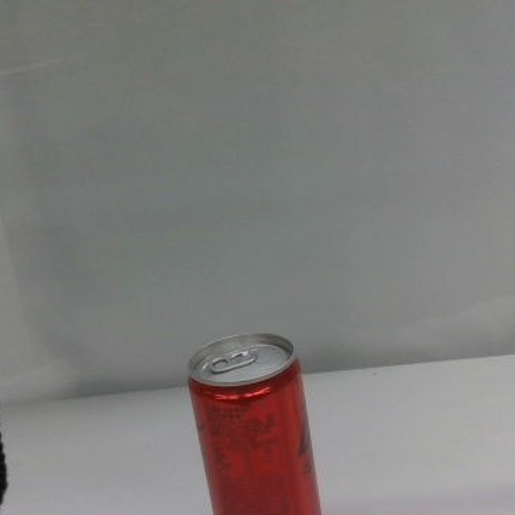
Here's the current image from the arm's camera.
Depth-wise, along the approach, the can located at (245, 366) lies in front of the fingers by 169 millimetres.
